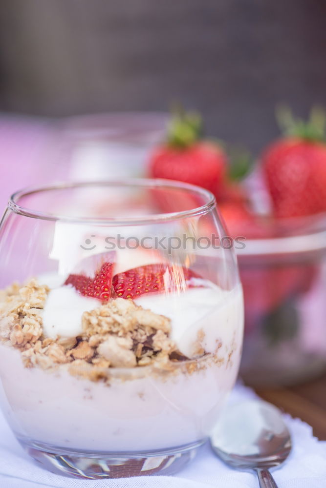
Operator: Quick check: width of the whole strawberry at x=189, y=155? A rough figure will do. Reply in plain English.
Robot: About 4 cm across.
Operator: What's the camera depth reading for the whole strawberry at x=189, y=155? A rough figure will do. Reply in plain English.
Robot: 40 cm.
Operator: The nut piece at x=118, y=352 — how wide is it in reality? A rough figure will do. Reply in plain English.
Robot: I'd estimate 1 cm.
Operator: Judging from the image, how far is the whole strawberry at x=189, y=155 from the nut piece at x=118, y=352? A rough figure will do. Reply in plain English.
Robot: They're about 17 cm apart.
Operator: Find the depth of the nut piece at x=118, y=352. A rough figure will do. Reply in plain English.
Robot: Close to 24 cm.
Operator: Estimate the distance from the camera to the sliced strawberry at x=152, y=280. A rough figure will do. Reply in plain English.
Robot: Approximately 26 cm.
